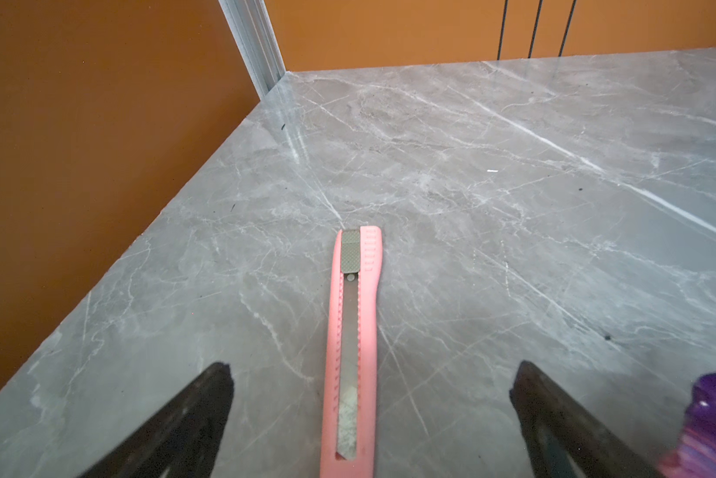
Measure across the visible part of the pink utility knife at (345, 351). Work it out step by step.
Physical size: about 2.8 cm
Edges: (326, 351), (376, 353)
Size in the image = sqrt((376 - 326)^2 + (353 - 351)^2) = 50 px
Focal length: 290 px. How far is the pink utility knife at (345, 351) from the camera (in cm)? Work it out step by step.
Depth = focal length * physical size / size in the image = 290 * 2.8 / 50 = 16.2 cm
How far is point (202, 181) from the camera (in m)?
0.312
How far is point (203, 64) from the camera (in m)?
0.364
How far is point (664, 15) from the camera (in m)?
0.326
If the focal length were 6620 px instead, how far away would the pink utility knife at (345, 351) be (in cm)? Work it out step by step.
Depth = focal length * physical size / size in the image = 6620 * 2.8 / 50 = 370.7 cm
